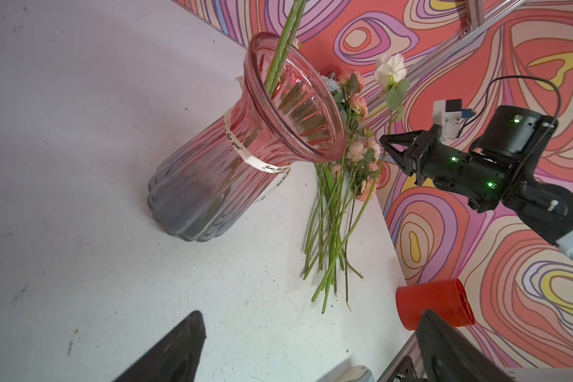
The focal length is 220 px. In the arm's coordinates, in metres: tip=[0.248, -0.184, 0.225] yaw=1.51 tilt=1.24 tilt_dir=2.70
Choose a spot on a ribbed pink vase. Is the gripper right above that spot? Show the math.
Ribbed pink vase: pixel (206, 185)
Where the gripper would land: (144, 349)
Gap right in the picture ≈ -0.023 m, ignoring height (the point only appears right of the landing spot because of the viewpoint)
Gap up in the picture ≈ 0.114 m
Picture right, in the arm's axes = (cos(yaw), sin(yaw)) = (cos(1.51), sin(1.51)) = (0.061, 0.998)
Picture up, in the arm's axes = (-sin(yaw), cos(yaw)) = (-0.998, 0.061)
Move = gap right × picture right + gap up × picture up = -0.023 × (0.061, 0.998) + 0.114 × (-0.998, 0.061) = (-0.115, -0.016) m
Target = tip + move = (0.248, -0.184) + (-0.115, -0.016) = (0.133, -0.200) m
Distance to move = √((-0.115)² + (-0.016)²) = 0.116 m
Lined up (within 0.02 m)? 0.116 ≥ 0.02, so no
